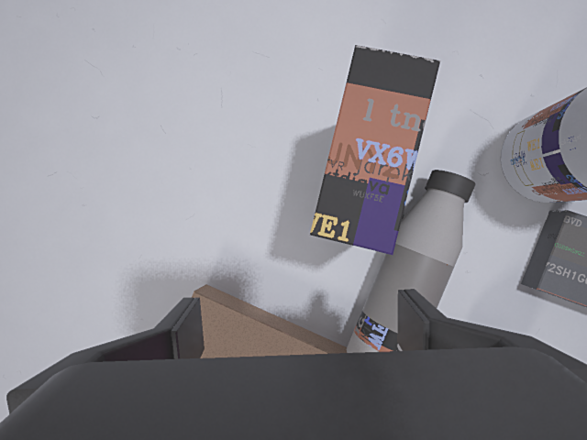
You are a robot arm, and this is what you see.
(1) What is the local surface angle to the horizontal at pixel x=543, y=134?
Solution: around 90°
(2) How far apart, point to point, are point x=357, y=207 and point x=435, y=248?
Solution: around 100 millimeters
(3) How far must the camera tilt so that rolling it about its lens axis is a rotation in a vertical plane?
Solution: around 84°
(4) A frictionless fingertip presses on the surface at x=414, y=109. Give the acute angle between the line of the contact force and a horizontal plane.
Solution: around 90°
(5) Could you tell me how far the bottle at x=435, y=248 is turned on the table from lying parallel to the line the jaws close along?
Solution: around 66°
